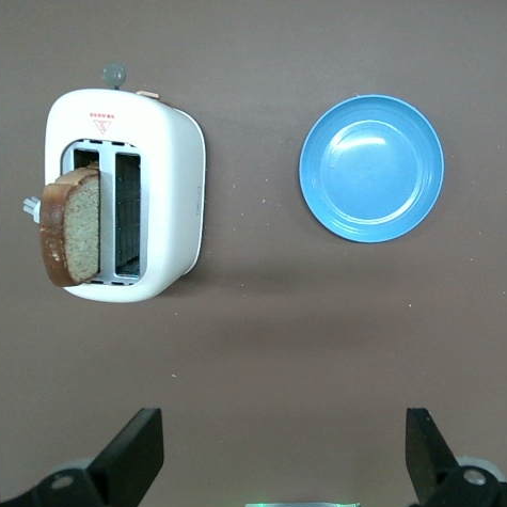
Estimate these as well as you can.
Is the top bread slice at (69, 203) less than 20 inches from where the fingers end? Return a boolean.
Answer:
true
Is the toaster at (145, 143) less than 26 inches from where the fingers end? Return a boolean.
Answer:
true
